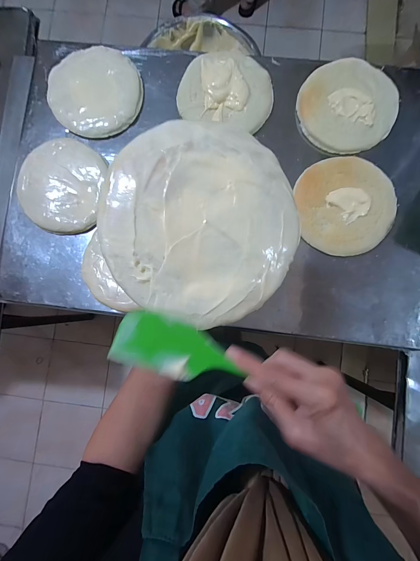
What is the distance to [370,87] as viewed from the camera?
543 millimetres

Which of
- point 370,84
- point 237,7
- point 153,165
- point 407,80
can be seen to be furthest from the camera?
point 237,7

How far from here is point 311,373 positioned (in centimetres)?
23.9

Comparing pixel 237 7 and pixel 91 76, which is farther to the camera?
pixel 237 7

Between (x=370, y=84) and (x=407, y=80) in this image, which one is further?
(x=407, y=80)

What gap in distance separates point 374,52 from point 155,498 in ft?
6.723

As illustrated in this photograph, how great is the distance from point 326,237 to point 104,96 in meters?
0.557

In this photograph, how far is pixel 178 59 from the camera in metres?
0.592

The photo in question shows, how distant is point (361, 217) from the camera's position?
51.5cm

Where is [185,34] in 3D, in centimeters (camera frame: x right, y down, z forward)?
(-7.7, -78.0, 82.7)

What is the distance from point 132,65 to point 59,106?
7.11 inches

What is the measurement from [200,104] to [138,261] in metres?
0.489

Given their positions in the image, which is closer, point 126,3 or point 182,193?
point 182,193

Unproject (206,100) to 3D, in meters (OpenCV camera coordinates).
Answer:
(-0.007, -0.387, 0.559)

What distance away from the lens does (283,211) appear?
272 millimetres

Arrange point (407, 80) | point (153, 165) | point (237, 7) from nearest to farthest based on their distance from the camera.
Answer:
point (153, 165) → point (407, 80) → point (237, 7)

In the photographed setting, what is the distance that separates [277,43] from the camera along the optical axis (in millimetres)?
1414

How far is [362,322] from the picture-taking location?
1.718 ft

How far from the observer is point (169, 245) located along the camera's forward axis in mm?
247

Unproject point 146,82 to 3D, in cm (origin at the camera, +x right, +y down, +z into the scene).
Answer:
(-14.1, -44.1, 57.9)

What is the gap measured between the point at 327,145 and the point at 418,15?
164.4 centimetres

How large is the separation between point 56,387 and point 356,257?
4.991 ft

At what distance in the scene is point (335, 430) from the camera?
0.214 meters
